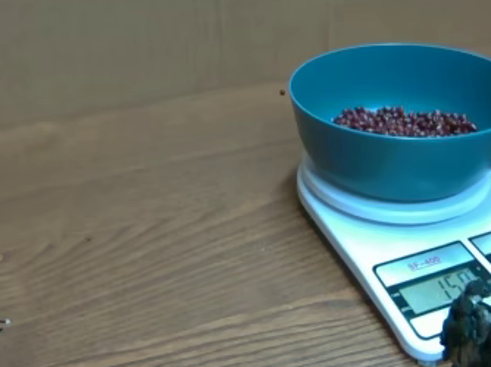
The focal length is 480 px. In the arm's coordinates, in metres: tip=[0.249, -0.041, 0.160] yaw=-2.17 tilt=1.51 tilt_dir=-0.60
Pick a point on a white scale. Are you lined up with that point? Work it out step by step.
White scale: pixel (416, 247)
Spot straight below the gripper: below the image
Gap right in the image: about 0.117 m
Gap up in the image: about 0.177 m
Image right, in the arm's axes = (cos(yaw), sin(yaw)) = (cos(-2.17), sin(-2.17)) = (-0.564, -0.826)
Image up, in the arm's axes = (-sin(yaw), cos(yaw)) = (0.826, -0.564)
Move = gap right * image right + gap up * image up = 0.117 * (-0.564, -0.826) + 0.177 * (0.826, -0.564) = (0.080, -0.196) m
Target = tip + move = (0.249, -0.041) + (0.080, -0.196) = (0.329, -0.237) m
Distance to move = sqrt(0.080^2 + (-0.196)^2) = 0.212 m
Lined up (within 0.02 m)? 0.212 >= 0.02, so no
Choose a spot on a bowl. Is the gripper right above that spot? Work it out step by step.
Bowl: pixel (416, 77)
Spot straight below the gripper: below the image
Gap right in the image: about 0.159 m
Gap up in the image: about 0.327 m
Image right, in the arm's axes = (cos(yaw), sin(yaw)) = (cos(-2.17), sin(-2.17)) = (-0.564, -0.826)
Image up, in the arm's axes = (-sin(yaw), cos(yaw)) = (0.826, -0.564)
Move = gap right * image right + gap up * image up = 0.159 * (-0.564, -0.826) + 0.327 * (0.826, -0.564) = (0.180, -0.316) m
Target = tip + move = (0.249, -0.041) + (0.180, -0.316) = (0.429, -0.357) m
Distance to move = sqrt(0.180^2 + (-0.316)^2) = 0.364 m
Lined up (within 0.02 m)? 0.364 >= 0.02, so no
